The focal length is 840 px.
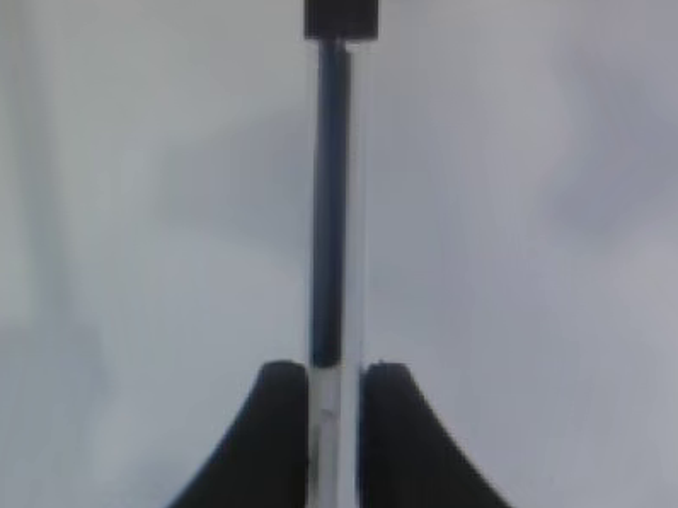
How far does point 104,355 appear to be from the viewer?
0.229 meters

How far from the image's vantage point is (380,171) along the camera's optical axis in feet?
0.813

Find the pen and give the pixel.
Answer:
(331, 234)

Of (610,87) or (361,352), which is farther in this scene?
(610,87)

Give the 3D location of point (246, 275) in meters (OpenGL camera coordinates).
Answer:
(-0.026, -0.006, -0.238)

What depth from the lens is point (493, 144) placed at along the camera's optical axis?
0.254m

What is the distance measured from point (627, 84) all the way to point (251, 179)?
0.399ft

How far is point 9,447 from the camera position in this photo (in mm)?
223

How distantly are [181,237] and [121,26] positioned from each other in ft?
0.221

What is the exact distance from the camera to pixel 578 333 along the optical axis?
9.67 inches

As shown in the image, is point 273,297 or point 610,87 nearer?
point 273,297

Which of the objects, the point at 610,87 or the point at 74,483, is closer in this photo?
the point at 74,483

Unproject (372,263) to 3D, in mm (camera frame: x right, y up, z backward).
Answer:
(10, -3, -242)

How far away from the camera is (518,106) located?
0.842 feet

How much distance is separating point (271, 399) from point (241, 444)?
0.037 ft

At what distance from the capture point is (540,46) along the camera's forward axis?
261 millimetres

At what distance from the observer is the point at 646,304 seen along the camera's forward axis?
0.250m

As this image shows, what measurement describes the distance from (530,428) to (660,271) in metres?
0.061
